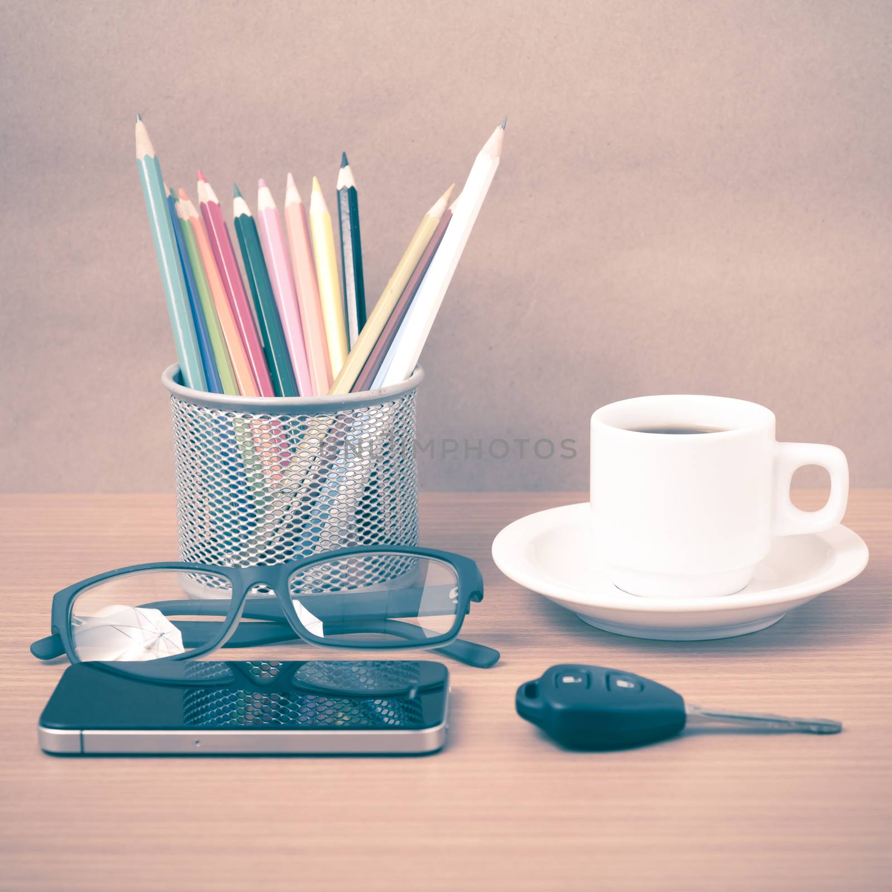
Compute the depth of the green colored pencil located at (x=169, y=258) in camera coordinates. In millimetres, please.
Roughly 516 mm.
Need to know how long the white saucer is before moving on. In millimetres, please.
Estimated 120 mm.
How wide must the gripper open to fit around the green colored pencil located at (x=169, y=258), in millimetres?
7 mm wide.
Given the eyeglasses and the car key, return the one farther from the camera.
The more distant is the eyeglasses.
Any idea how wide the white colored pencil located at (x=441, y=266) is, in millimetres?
It's about 8 mm across.
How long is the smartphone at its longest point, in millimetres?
It's 119 mm long.
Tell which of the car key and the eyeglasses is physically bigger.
In real life, the eyeglasses.
